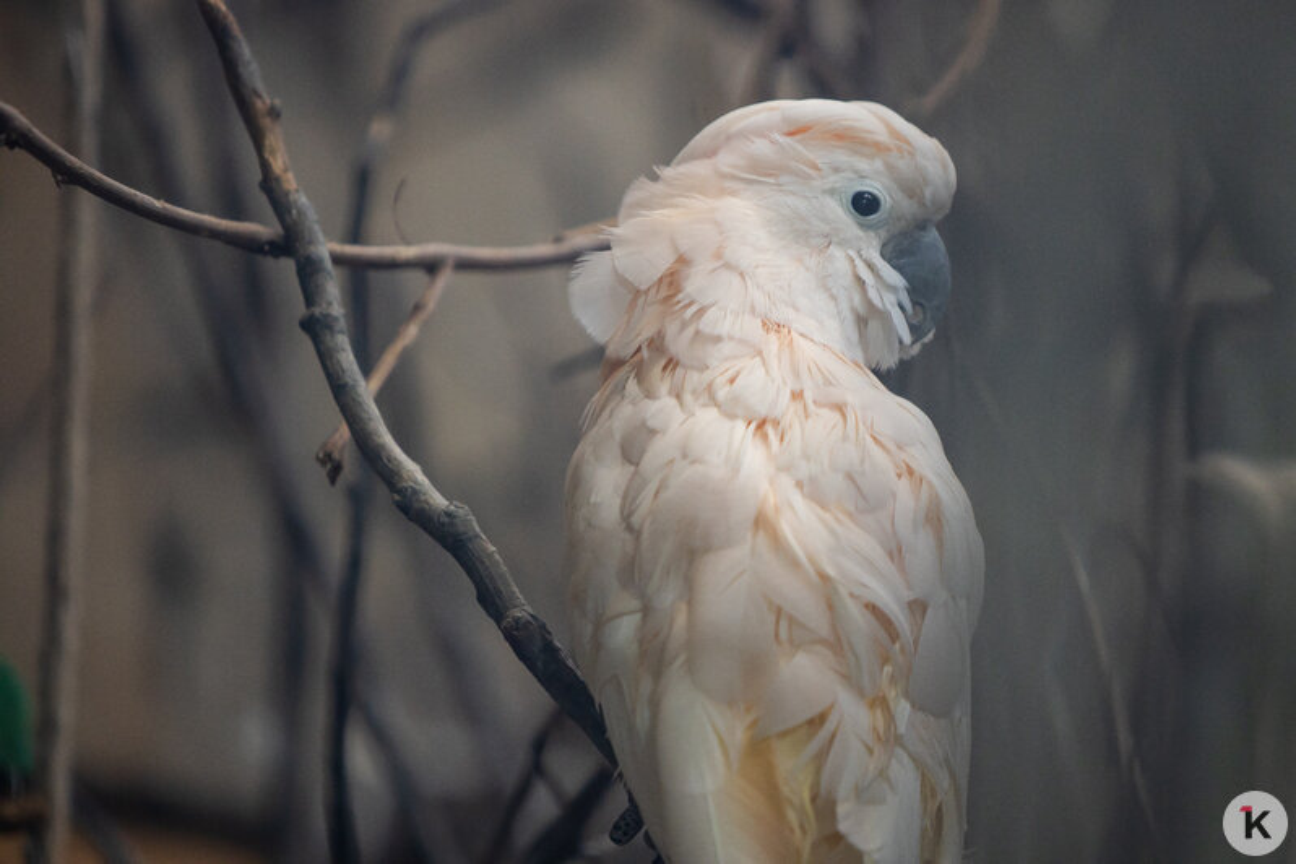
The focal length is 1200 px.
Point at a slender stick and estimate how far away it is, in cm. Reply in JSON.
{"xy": [387, 364], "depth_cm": 54.5}
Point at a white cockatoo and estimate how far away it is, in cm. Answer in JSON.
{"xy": [775, 496], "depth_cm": 43.7}
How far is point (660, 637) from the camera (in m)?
0.429
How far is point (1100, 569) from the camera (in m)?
0.475
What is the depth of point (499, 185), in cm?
63.2
